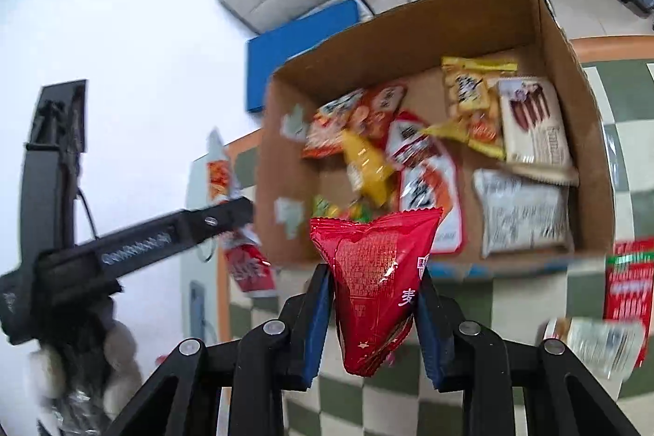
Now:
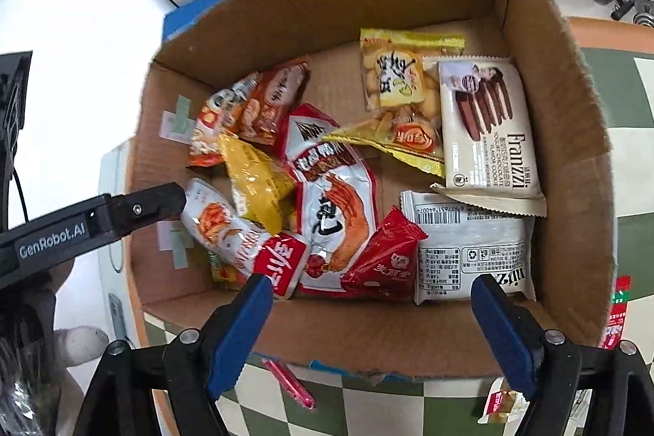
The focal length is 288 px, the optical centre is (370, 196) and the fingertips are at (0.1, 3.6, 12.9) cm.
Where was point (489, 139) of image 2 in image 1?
[534, 131]
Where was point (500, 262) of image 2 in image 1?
[545, 217]
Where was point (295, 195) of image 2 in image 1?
[396, 179]
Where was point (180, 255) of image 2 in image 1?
[291, 228]
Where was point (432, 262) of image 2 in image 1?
[497, 220]
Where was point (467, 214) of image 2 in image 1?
[520, 184]
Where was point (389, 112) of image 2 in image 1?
[465, 115]
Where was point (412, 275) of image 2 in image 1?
[483, 231]
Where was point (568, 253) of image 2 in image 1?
[591, 210]
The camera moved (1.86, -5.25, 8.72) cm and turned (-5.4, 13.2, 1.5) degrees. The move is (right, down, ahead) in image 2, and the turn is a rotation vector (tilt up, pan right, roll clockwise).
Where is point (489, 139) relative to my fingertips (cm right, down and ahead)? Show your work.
Same point in image 1: (534, 131)
Lens distortion: too large to triangulate
Depth: about 18.3 cm
Right of the camera: about 8.2 cm
Down from the camera: about -3.9 cm
Offset = (right, down, depth) - fingertips = (8.2, -3.9, 18.3) - (0.1, 3.6, 12.9) = (8.1, -7.5, 5.4) cm
Between the fingers? no
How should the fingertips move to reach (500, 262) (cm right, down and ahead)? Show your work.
Same point in image 1: (545, 217)
Lens distortion: significant, but it mostly cancels in the depth
Without the rotation = (545, 217) rotated by (5.4, -13.2, -1.5) degrees = (464, 186)
Parallax in y = 186 - 262 = -76 px
Pixels from centre = 186 - 196 = -10 px
Depth = (focal length * move down - pixels from centre * move ahead) / parallax = (288 * (-5.25) - (-10) * 8.72) / (-76) = (-1512 - (-87.2)) / (-76) = -1424.8 / (-76) = 18.7 cm
Right of the camera: about 9.4 cm
Down from the camera: about 4.7 cm
Offset = (right, down, depth) - fingertips = (9.4, 4.7, 18.7) - (0.1, 3.6, 12.9) = (9.3, 1.1, 5.8) cm
Between the fingers? no
